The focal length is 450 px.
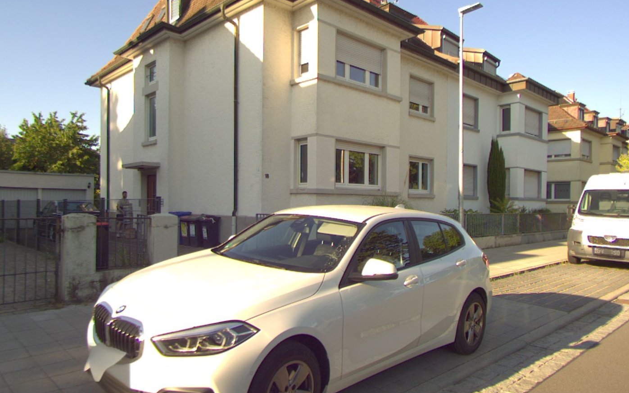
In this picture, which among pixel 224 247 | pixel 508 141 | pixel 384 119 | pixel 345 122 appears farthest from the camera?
pixel 508 141

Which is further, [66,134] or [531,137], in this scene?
[66,134]

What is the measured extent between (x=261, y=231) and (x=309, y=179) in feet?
26.6

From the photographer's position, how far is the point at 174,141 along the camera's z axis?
48.7ft

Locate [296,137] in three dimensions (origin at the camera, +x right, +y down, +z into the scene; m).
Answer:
(-0.56, -1.64, 13.04)

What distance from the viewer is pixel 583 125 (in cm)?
3390

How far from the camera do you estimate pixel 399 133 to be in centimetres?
1531

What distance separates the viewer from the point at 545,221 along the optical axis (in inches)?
875

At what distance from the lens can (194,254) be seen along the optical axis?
157 inches

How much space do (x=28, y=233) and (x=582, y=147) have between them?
36.6 meters

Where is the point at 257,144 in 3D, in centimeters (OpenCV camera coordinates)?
(-160, -139, 1236)

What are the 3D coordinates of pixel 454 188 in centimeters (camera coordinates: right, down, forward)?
(601, -31, 2014)

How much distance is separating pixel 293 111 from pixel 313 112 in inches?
32.6

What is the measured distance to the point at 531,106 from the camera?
79.6 feet

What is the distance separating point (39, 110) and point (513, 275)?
33.0 m

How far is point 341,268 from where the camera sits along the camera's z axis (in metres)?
5.59

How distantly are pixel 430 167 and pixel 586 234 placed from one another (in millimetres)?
7609

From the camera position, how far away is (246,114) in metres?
12.7

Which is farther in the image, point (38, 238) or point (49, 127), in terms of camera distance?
point (49, 127)

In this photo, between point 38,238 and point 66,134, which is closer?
point 38,238

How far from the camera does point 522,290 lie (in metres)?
8.38

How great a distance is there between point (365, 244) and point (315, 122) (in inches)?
360

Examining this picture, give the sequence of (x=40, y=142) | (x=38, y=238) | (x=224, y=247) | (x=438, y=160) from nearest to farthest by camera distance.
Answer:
(x=224, y=247), (x=38, y=238), (x=438, y=160), (x=40, y=142)
